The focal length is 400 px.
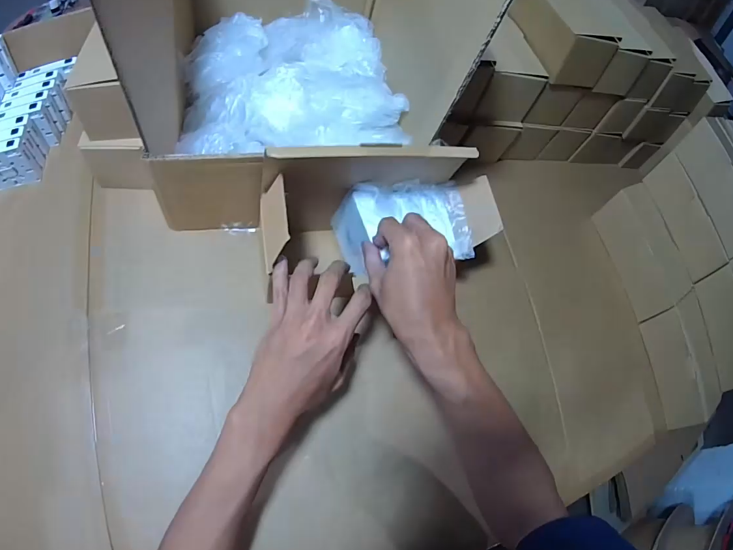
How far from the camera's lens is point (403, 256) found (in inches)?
13.10

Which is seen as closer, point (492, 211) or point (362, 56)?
point (492, 211)

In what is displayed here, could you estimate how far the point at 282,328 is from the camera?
1.116ft

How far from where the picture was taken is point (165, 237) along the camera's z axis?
460mm

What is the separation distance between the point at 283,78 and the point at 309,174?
132mm

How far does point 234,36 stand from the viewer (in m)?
0.431

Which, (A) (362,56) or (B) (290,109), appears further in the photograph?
(A) (362,56)

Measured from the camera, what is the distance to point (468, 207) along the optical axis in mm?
443

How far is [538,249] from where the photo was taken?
0.692 metres

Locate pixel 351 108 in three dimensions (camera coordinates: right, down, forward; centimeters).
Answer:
(-1.2, -19.6, 44.7)

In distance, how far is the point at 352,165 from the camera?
1.322 ft

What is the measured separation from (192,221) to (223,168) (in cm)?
12.1

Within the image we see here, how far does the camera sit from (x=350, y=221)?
448 mm

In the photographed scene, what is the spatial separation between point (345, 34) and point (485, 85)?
22.6 cm

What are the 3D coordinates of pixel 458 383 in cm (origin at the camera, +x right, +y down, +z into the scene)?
(8.2, 9.2, 33.2)

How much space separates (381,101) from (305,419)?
38.3 centimetres

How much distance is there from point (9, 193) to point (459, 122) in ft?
2.274

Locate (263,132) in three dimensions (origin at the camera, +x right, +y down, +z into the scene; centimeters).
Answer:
(-11.2, -16.2, 42.6)

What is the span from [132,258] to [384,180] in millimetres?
322

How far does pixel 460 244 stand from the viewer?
45.0 cm
